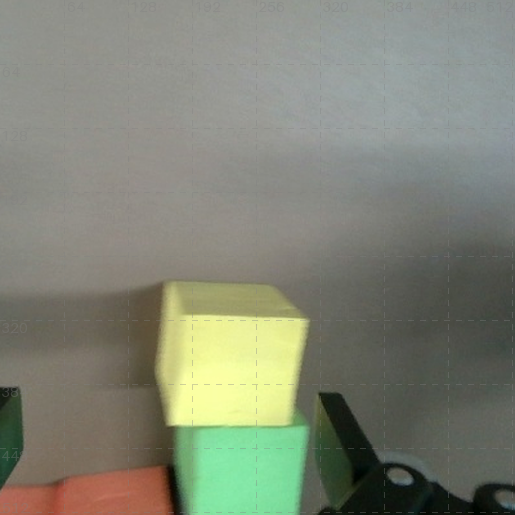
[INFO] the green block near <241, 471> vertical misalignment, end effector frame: Down: 58 mm.
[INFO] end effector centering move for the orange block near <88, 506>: Left: 55 mm, then down: 109 mm.
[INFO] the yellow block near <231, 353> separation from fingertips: 69 mm.
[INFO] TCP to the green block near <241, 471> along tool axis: 66 mm.
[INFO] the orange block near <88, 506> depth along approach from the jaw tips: 113 mm.
